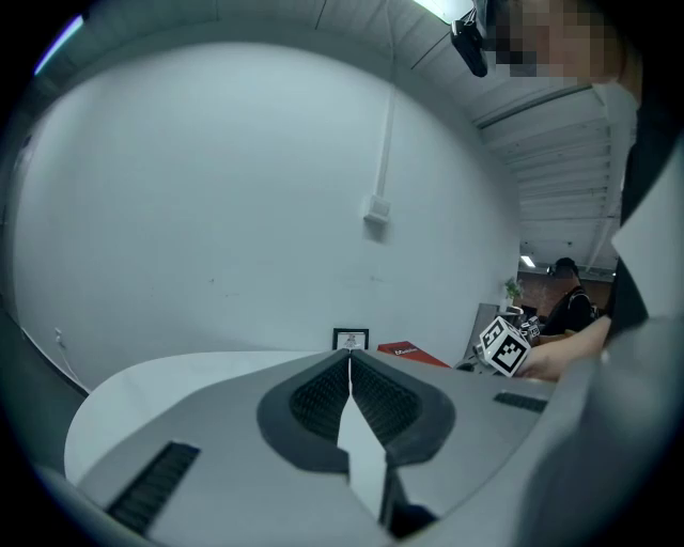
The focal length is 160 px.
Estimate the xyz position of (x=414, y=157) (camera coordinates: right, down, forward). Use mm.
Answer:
(343, -567, 657)

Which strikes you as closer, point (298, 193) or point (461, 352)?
point (298, 193)

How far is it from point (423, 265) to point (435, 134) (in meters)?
0.809

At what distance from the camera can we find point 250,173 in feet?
1.457

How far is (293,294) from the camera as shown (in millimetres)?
534

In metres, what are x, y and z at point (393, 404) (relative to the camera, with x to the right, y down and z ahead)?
(0.023, 0.061, 0.061)

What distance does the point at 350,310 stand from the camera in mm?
610

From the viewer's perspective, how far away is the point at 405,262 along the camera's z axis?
68.1cm

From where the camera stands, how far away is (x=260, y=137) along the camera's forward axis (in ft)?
1.424

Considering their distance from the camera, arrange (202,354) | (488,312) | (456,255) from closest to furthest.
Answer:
1. (202,354)
2. (456,255)
3. (488,312)

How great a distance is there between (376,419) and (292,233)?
52.9 cm

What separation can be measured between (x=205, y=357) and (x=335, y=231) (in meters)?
0.589

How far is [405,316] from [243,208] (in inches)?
30.80

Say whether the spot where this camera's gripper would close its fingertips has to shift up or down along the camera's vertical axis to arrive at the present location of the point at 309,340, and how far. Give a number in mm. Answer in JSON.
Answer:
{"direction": "down", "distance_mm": 198}

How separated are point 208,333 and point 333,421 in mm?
594

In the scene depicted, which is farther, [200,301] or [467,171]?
[467,171]

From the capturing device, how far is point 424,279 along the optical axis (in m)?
0.732

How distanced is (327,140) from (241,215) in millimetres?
425

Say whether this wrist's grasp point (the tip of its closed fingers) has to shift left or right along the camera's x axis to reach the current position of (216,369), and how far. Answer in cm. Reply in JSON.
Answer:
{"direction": "left", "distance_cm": 36.0}

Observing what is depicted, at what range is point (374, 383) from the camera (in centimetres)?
7.6

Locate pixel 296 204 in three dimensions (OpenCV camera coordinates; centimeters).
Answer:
(-16.1, -23.1, 50.9)

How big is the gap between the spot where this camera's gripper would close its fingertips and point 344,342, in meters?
0.521

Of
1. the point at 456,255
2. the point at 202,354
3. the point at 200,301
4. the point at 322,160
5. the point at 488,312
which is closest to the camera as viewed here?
the point at 202,354

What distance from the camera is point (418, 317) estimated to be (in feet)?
2.432

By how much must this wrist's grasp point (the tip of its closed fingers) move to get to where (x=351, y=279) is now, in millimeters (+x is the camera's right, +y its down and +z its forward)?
(18, -28, 491)

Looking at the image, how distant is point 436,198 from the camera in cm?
72.3

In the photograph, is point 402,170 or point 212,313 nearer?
point 212,313
